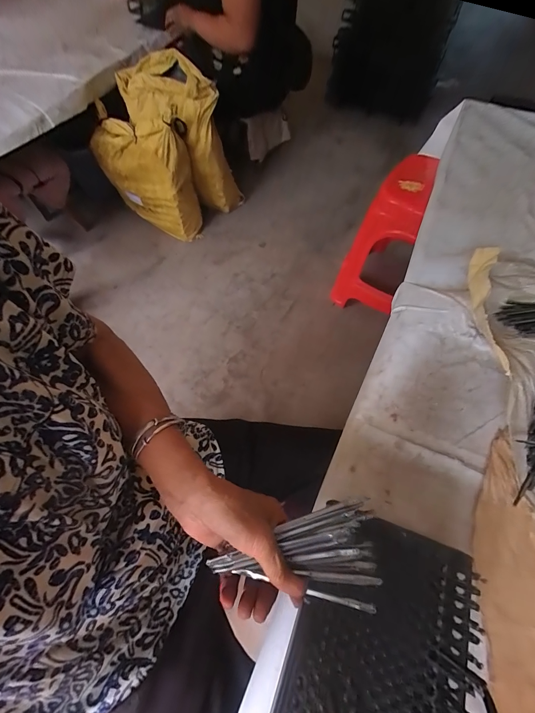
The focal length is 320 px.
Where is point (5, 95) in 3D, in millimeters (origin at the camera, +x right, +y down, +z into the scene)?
(-902, -900, 1110)

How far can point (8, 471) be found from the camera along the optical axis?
0.203m

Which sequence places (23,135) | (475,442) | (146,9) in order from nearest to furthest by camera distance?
(475,442), (23,135), (146,9)

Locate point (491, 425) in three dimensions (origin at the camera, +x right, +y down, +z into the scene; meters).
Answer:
(0.335, 0.103, 0.482)

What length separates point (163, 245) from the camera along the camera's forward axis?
1.562 metres

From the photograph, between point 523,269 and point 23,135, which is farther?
point 23,135

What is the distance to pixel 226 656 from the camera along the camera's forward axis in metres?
0.423

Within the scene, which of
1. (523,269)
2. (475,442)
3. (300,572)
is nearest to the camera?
(300,572)

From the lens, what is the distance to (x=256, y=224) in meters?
1.605

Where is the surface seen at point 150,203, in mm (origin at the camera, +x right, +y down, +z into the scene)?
(-515, -676, 1420)

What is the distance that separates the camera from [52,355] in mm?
254

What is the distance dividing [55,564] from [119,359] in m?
0.196

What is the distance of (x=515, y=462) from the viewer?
1.457ft

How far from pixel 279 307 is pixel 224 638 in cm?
108.9

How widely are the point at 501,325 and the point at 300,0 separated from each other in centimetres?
195.7

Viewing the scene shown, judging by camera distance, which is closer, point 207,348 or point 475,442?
point 475,442

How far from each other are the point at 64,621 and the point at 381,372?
1.531ft

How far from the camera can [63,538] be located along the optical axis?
0.248 m

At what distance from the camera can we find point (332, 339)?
142.1 cm

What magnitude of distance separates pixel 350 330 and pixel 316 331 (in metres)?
0.155

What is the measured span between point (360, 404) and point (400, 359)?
0.347 feet

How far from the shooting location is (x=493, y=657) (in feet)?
1.142

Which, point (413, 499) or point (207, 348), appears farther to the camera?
point (207, 348)
